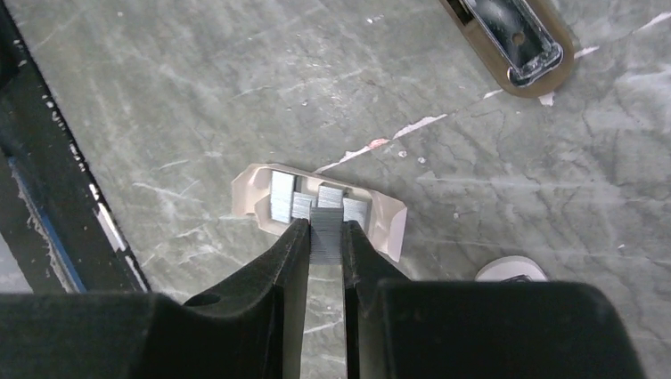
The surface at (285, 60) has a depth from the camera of 18.2cm.
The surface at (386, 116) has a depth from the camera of 17.1cm.
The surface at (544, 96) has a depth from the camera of 14.6cm.
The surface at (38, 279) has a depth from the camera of 30.0cm.
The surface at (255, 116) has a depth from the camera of 19.7cm.
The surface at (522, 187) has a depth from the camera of 15.8cm.
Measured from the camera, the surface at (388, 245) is 18.0cm away.
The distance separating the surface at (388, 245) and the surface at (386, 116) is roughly 5.9cm.
